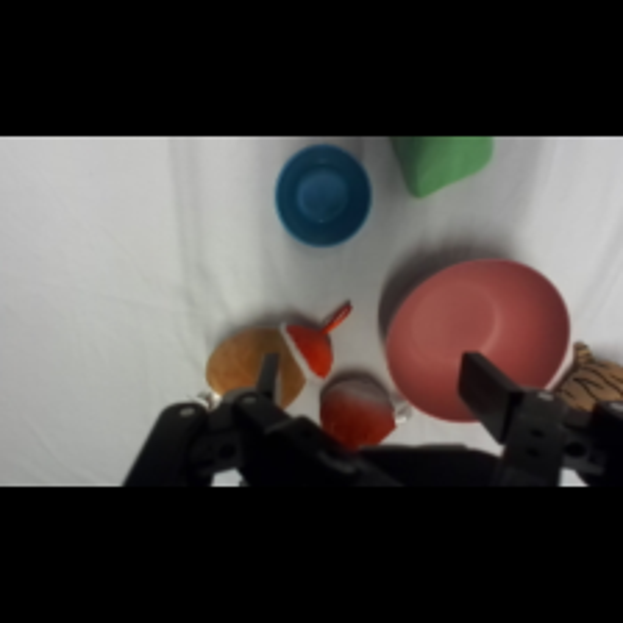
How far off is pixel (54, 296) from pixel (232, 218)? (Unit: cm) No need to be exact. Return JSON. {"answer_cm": 24}
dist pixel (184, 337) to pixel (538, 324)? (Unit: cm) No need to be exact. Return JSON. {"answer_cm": 39}
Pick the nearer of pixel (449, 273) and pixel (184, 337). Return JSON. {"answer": "pixel (449, 273)"}
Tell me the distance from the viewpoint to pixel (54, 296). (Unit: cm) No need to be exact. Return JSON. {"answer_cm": 40}
